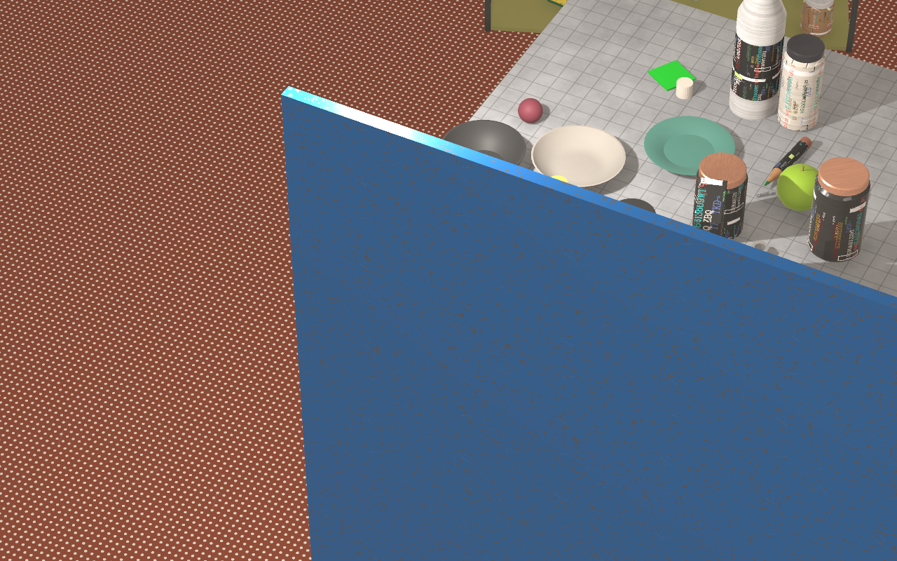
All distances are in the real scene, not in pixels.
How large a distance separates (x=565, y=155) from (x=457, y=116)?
1492mm

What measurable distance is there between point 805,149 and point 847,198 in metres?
0.28

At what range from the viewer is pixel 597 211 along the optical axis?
3.23 meters

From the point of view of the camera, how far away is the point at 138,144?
534.6 centimetres

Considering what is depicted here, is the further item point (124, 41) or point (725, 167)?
point (124, 41)

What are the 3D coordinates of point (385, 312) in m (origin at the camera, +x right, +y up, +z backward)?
(-0.089, -0.045, -3.563)

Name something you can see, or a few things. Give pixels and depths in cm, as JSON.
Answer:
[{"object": "plate", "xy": [686, 143], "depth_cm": 395.3}, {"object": "tile", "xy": [670, 74], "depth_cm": 407.9}]

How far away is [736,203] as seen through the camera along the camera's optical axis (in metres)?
3.74

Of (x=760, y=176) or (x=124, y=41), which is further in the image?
(x=124, y=41)

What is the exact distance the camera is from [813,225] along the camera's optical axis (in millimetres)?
3733

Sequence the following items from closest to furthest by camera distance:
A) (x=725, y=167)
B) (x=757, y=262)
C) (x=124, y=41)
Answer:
(x=757, y=262)
(x=725, y=167)
(x=124, y=41)

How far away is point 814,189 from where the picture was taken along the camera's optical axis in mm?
3703

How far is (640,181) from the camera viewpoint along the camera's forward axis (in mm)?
3893

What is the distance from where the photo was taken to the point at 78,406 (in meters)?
4.79

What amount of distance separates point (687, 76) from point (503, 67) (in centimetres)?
148.6

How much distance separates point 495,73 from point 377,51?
0.28m

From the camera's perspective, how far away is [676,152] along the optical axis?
393.7 centimetres

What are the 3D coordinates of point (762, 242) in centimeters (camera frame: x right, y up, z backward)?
(47.3, 5.8, -377.2)
